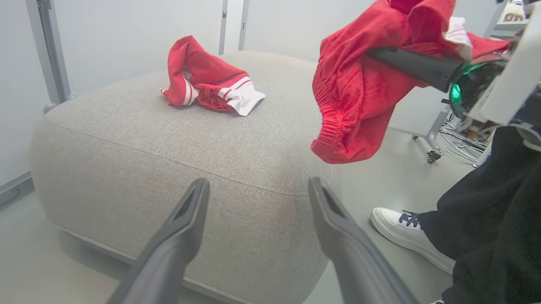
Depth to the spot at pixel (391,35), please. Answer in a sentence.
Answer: The spot at pixel (391,35) appears at a camera distance of 19.4 cm.
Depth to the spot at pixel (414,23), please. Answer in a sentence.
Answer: The spot at pixel (414,23) appears at a camera distance of 18.1 cm.
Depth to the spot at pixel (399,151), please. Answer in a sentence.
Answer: The spot at pixel (399,151) appears at a camera distance of 131.2 cm.
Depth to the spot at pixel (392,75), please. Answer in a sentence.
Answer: The spot at pixel (392,75) appears at a camera distance of 20.5 cm.
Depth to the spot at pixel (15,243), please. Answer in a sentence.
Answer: The spot at pixel (15,243) appears at a camera distance of 49.7 cm.
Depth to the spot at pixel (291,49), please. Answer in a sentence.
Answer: The spot at pixel (291,49) appears at a camera distance of 127.3 cm.
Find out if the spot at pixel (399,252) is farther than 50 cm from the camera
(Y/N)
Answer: Y
